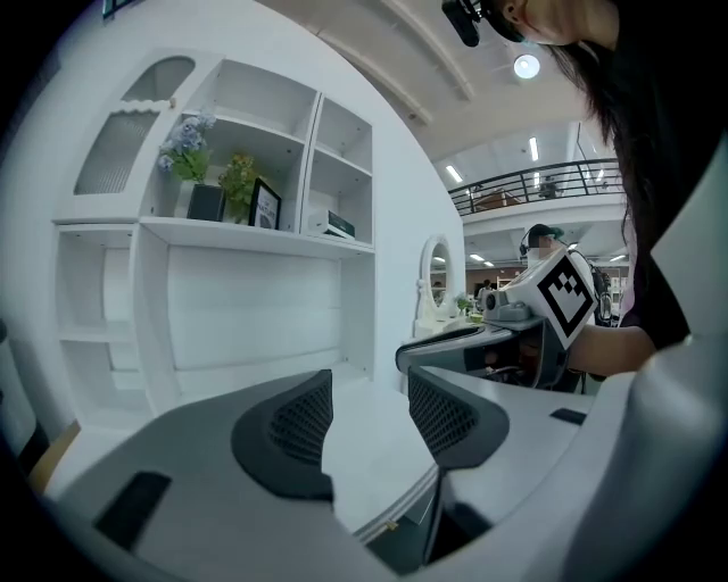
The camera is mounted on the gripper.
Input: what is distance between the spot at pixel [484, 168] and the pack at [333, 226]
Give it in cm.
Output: They're about 534.3 cm apart.
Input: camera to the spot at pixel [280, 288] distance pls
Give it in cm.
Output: 64.5 cm or so.
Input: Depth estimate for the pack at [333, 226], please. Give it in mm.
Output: Maybe 525 mm.
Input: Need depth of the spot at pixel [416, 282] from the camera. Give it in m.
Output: Somewhere near 1.264 m.
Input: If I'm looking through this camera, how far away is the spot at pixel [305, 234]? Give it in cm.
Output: Roughly 46.4 cm.
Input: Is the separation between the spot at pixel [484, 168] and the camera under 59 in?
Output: No.
